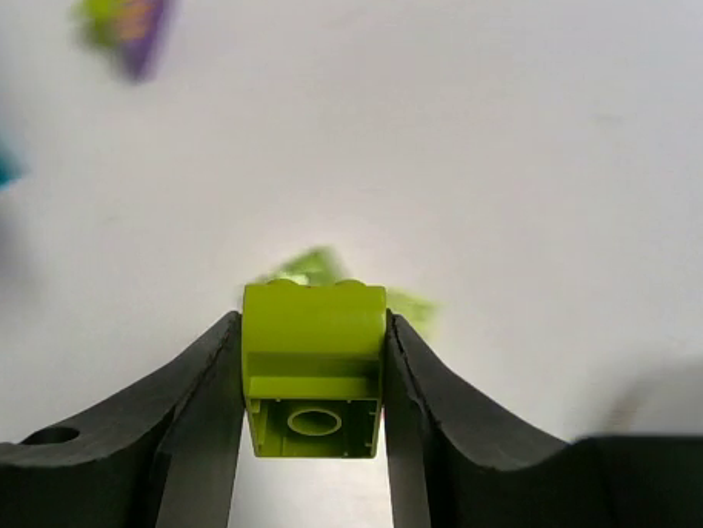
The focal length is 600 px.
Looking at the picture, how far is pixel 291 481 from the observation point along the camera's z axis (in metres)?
0.308

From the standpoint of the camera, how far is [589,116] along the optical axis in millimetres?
405

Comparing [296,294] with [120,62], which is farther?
[120,62]

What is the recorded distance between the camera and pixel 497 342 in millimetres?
348

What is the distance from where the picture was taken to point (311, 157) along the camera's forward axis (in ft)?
1.188

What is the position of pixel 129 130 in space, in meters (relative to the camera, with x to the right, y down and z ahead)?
(-0.129, -0.078, 0.348)

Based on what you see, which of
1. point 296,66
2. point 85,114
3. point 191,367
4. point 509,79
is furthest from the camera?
point 509,79

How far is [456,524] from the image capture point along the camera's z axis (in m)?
0.061

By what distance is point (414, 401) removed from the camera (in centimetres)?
9.3

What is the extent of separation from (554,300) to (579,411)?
0.065 metres

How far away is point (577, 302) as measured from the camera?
36.4cm

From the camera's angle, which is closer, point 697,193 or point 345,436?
point 345,436

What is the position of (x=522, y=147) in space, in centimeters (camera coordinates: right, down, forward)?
(11.0, -7.5, 38.9)

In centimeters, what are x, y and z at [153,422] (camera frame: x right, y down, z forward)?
(-2.7, 2.2, 8.2)

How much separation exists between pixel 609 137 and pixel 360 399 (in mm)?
338

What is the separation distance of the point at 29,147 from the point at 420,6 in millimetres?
263

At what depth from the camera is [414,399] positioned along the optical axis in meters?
0.094

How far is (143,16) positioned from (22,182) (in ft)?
0.377

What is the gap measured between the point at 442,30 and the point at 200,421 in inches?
14.53

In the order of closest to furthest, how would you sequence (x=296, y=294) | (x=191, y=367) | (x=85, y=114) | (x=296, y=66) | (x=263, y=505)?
(x=191, y=367) → (x=296, y=294) → (x=263, y=505) → (x=85, y=114) → (x=296, y=66)

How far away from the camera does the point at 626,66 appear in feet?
1.387

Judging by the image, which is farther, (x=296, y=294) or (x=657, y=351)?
(x=657, y=351)

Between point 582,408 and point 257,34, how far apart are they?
0.984 feet
